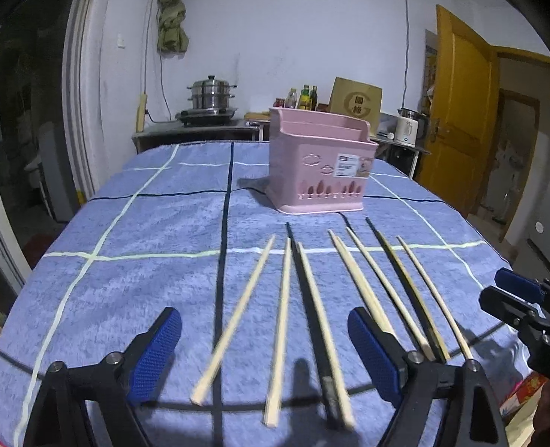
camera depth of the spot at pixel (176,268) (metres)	0.206
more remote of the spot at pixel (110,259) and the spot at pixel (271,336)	spot at pixel (110,259)
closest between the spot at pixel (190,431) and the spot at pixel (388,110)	spot at pixel (190,431)
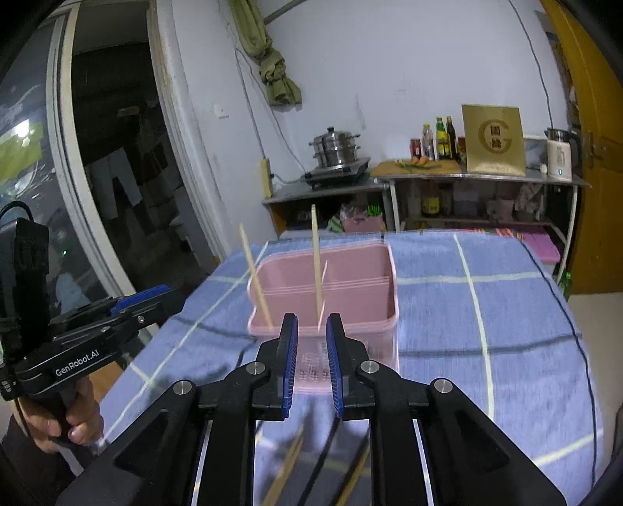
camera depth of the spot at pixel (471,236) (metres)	0.436
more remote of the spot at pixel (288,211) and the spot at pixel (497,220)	spot at pixel (288,211)
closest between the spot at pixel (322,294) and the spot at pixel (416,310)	spot at pixel (322,294)
